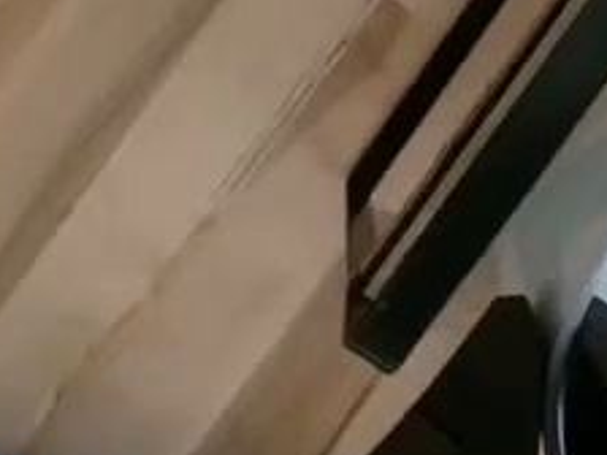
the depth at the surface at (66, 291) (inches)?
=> roughly 13.4 in
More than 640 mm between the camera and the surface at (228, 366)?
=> no
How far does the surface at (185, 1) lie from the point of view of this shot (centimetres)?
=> roughly 31.5 cm
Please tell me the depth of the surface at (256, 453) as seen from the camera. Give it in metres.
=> roughly 0.354 m
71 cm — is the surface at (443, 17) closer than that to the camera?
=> yes
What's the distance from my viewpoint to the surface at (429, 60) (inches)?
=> roughly 12.4 in
